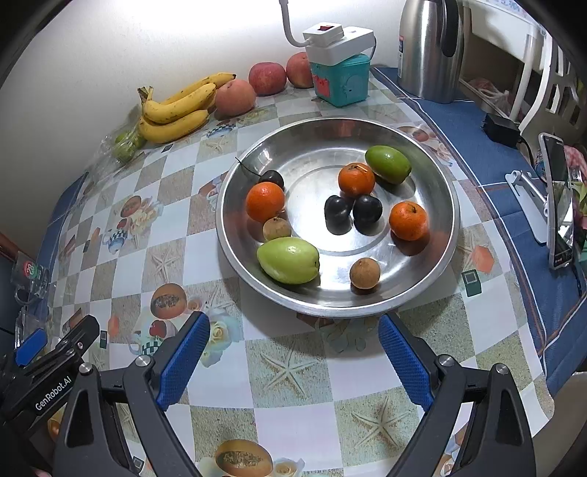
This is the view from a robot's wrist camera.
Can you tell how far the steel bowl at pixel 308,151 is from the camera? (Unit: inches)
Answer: About 10.3 inches
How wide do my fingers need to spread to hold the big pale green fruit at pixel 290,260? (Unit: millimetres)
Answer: About 50 millimetres
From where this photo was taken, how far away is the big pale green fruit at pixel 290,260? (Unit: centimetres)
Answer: About 17.3 centimetres
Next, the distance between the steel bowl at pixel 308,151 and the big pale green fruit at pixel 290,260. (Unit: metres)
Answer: About 0.161 metres
